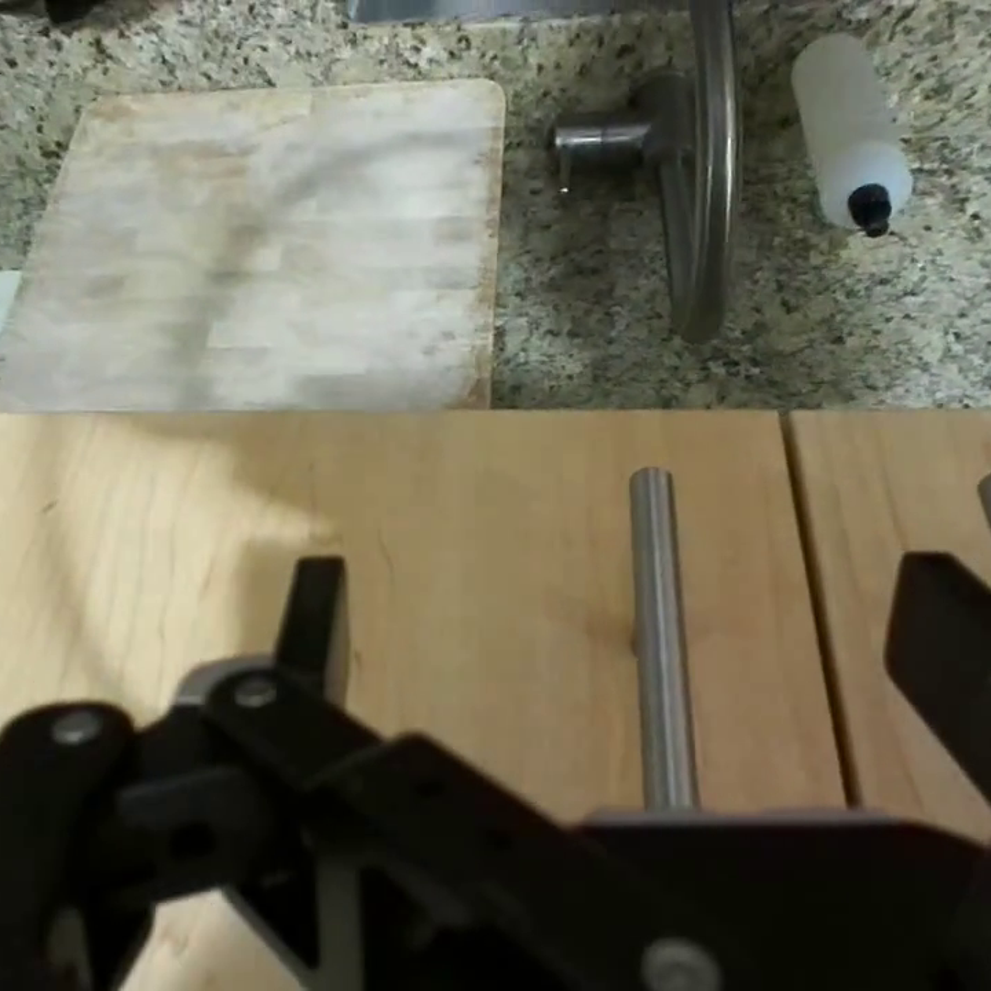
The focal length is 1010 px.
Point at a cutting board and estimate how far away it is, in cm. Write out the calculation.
Location: (264, 249)
Edges: (30, 246), (498, 244)
Size in pixels = sqrt((498 - 30)**2 + (246 - 244)**2) = 468 px
Actual size ~ 37.9 cm
Distance = focal length * actual size / size in pixels = 1010 * 37.9 / 468 = 81.8 cm
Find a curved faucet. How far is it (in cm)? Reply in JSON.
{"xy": [712, 179], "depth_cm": 54.4}
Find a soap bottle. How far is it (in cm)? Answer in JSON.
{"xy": [848, 130], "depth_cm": 74.5}
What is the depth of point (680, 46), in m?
0.837
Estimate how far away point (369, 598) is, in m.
0.294
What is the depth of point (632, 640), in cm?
27.5
